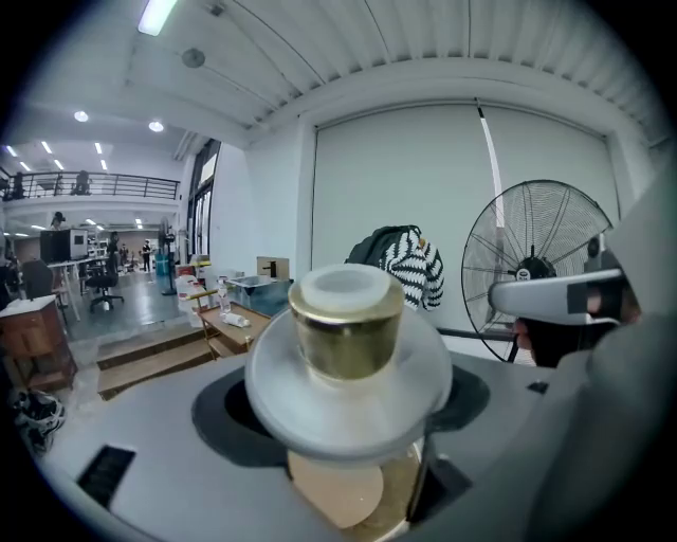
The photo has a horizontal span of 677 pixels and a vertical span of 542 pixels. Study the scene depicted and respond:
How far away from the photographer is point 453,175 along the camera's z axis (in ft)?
3.316

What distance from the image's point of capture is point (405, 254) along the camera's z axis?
2.241 ft

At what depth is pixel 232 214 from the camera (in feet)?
6.649

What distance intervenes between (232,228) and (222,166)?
1.342 meters

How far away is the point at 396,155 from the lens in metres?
1.193

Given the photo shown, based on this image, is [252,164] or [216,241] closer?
[252,164]

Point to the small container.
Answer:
(346,323)

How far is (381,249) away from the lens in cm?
78.0

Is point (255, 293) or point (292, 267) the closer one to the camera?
point (255, 293)

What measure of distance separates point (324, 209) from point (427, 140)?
117.2 centimetres

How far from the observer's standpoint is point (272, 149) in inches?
62.32

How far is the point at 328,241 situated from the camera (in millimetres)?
1588

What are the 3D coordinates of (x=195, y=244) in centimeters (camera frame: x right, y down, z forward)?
(-419.5, -75.2, 360.4)

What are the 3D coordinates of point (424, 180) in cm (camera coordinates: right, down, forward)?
(68.2, -73.7, 112.2)

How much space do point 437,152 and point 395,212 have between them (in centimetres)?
64.4

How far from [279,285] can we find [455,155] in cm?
187.7

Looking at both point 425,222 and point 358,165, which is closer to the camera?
point 425,222

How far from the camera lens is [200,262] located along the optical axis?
239.4 centimetres
